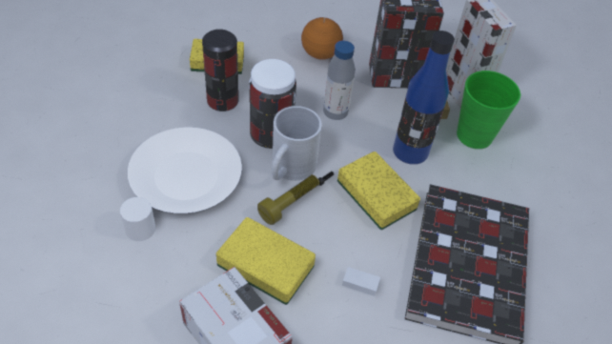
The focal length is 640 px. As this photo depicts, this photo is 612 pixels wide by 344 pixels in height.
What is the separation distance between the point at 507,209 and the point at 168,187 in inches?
20.00

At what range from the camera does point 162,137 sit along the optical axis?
99.4 centimetres

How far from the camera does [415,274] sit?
0.860m

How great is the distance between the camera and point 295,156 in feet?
3.071

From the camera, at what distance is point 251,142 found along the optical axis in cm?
102.4

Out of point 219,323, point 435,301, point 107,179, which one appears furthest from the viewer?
point 107,179

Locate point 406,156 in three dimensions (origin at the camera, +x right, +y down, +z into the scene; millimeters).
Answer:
(160, -24, 1006)

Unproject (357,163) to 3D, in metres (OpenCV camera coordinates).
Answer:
(0.080, -0.013, 0.970)

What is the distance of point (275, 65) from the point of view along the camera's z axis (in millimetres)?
945

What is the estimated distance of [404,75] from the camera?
1.106m

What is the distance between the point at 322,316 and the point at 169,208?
26.8 centimetres

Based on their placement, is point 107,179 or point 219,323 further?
point 107,179

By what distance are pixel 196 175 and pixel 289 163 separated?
0.143 metres

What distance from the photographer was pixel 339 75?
0.994m

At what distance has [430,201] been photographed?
0.943m

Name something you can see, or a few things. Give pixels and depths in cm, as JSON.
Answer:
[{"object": "sponge", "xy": [377, 190], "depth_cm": 93.9}, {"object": "box", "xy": [478, 43], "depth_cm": 100.9}]

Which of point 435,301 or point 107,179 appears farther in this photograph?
point 107,179

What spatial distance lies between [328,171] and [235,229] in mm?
193
